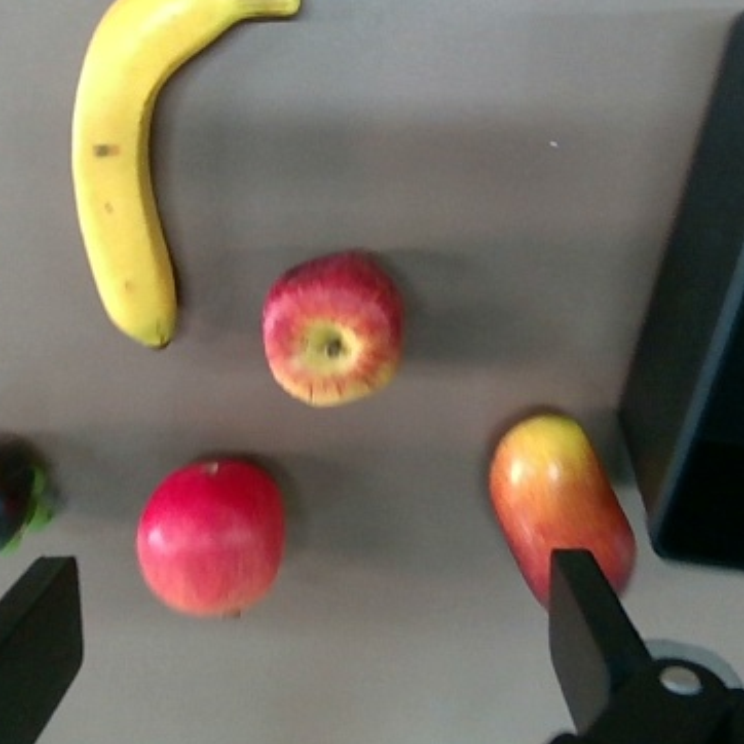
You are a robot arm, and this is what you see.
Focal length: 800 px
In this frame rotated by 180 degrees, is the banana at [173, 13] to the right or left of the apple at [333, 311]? right
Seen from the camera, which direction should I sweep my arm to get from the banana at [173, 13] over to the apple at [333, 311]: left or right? right
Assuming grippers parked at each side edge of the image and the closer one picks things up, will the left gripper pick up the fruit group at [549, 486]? no
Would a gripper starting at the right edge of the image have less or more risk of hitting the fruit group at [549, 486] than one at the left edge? more
